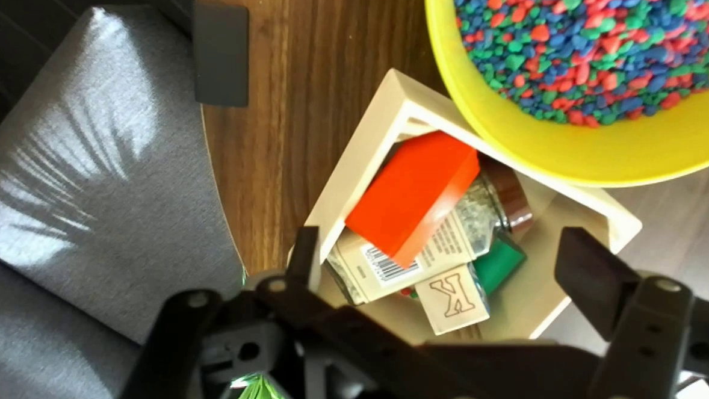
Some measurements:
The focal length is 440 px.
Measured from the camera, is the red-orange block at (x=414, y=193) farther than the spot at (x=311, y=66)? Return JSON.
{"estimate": false}

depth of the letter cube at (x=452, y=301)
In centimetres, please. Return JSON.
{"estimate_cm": 23.0}

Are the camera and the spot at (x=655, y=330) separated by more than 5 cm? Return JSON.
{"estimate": true}

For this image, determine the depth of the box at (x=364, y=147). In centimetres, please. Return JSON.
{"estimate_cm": 21.3}

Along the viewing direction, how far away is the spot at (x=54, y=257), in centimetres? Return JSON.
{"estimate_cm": 104.3}

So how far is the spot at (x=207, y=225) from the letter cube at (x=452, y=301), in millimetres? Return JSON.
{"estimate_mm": 863}

